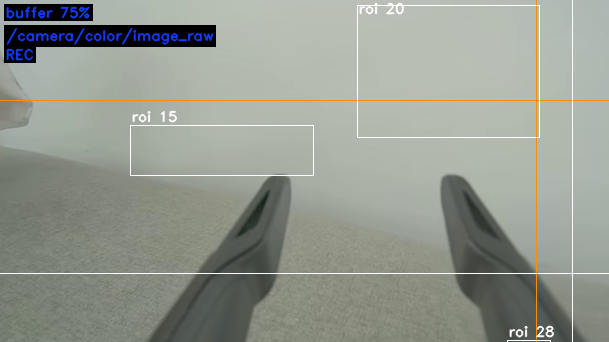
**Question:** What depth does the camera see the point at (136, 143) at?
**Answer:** about 69.4cm

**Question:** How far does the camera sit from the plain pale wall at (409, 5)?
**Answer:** about 41.7cm

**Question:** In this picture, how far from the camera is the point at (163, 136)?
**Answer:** about 65.8cm

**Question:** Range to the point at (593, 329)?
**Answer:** about 23.2cm

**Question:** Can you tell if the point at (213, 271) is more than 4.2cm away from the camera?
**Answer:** yes

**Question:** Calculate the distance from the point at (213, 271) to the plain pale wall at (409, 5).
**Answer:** about 42.1cm

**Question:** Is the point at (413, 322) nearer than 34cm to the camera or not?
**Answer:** yes

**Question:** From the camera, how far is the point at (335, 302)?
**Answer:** about 26.0cm

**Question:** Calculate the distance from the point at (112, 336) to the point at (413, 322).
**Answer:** about 18.2cm

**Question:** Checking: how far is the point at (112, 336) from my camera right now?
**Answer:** about 23.6cm

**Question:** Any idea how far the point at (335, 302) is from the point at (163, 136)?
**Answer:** about 49.3cm

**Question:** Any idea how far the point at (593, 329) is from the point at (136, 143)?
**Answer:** about 68.7cm

